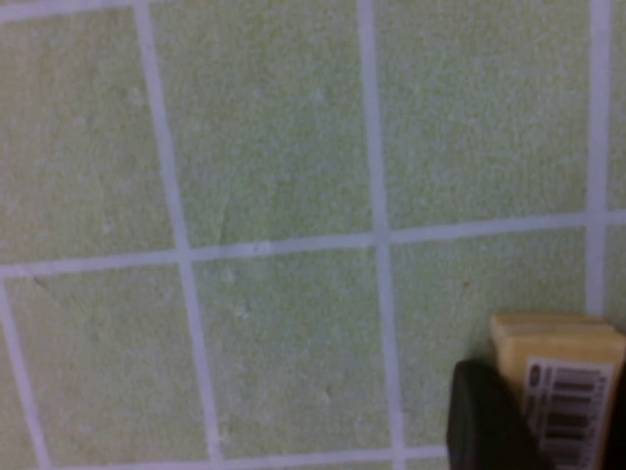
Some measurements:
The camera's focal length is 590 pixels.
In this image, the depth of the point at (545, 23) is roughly 0.113m.
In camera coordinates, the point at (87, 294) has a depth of 0.133m.
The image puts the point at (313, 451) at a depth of 0.139m.
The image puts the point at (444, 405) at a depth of 0.134m.
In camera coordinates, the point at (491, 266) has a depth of 0.125m.
